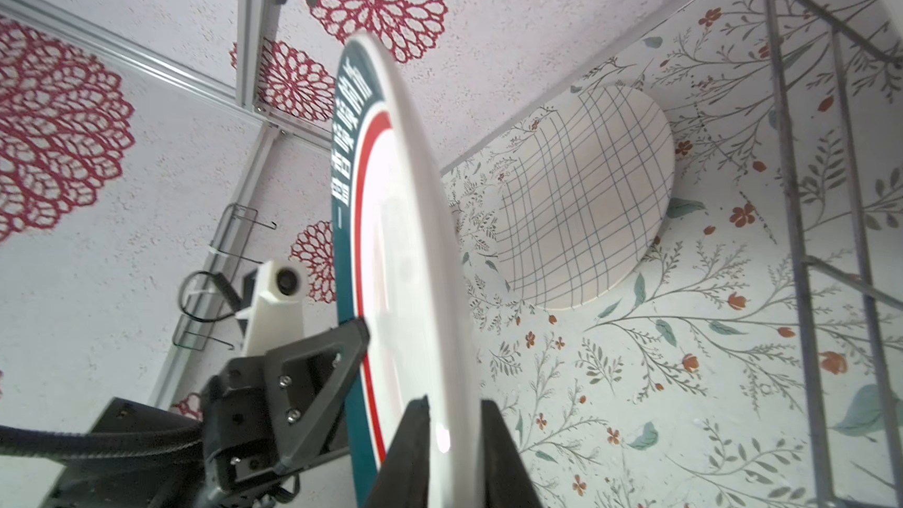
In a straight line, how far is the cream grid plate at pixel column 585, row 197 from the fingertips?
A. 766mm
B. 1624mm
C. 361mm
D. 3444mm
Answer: C
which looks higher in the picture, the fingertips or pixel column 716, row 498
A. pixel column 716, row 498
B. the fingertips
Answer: B
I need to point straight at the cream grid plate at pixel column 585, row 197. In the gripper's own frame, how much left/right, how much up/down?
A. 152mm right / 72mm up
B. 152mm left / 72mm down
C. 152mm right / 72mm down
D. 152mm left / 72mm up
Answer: C
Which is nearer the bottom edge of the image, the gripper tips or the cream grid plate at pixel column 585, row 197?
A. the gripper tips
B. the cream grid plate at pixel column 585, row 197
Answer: A
